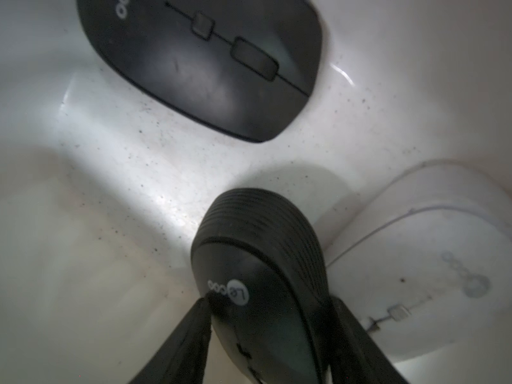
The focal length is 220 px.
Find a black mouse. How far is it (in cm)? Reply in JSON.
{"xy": [225, 59], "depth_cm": 7.4}
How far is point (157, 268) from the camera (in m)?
0.12
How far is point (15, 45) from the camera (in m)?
0.08
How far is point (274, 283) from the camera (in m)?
0.08
